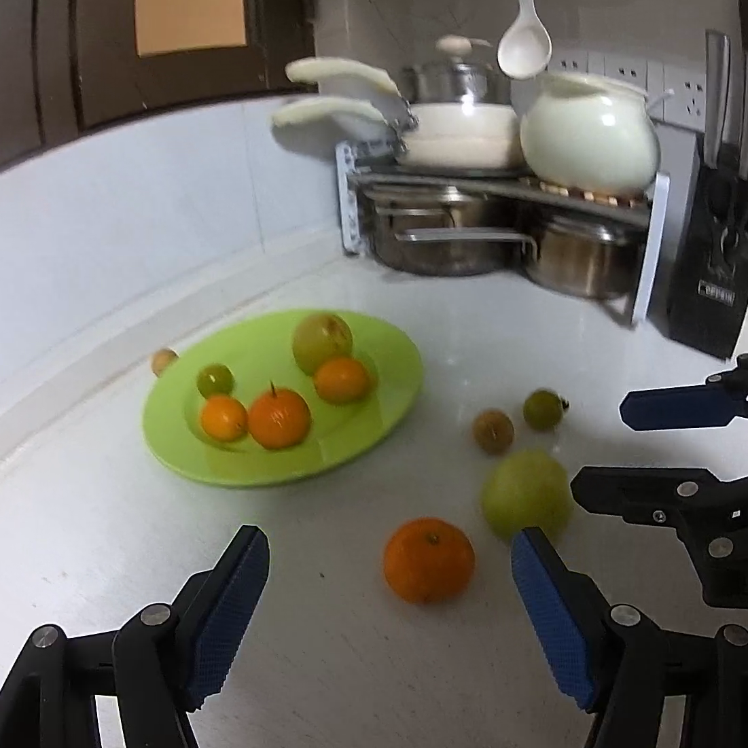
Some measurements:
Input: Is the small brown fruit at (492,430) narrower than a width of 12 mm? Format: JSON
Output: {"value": false}
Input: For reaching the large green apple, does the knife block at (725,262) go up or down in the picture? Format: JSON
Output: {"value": "down"}
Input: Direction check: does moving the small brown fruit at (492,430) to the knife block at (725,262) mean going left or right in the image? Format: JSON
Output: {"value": "right"}
